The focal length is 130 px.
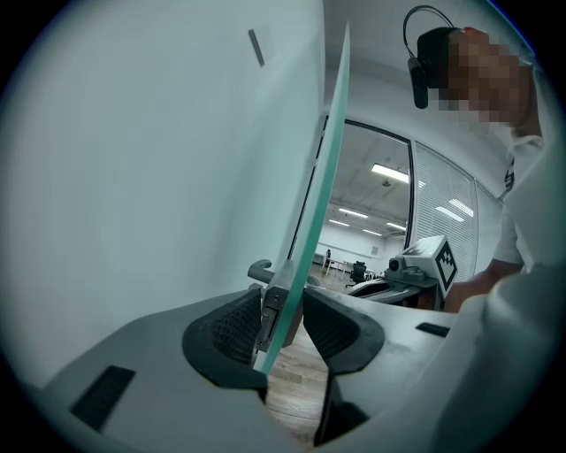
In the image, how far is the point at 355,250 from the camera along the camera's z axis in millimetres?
3988

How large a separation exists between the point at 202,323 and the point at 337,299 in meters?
0.075

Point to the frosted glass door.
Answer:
[330,167]

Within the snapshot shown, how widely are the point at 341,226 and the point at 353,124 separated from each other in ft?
11.636

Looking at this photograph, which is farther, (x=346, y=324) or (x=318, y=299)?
(x=318, y=299)

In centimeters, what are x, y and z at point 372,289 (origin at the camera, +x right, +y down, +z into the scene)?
(13.3, 9.4, 16.6)

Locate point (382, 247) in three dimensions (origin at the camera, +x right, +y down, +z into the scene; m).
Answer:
(3.303, 0.688, 3.831)

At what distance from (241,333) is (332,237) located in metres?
4.420

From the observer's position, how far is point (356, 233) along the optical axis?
404.9 centimetres

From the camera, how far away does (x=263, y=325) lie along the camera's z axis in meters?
0.096

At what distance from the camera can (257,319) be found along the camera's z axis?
0.304 feet

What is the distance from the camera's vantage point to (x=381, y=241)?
386.2 cm

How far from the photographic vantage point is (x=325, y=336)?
0.069 meters

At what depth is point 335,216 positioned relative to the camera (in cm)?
413.3

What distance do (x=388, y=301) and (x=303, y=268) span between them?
0.378 feet

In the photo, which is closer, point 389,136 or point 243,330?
point 243,330

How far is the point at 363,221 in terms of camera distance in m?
3.970

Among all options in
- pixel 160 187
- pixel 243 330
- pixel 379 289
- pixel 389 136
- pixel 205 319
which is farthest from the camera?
pixel 389 136
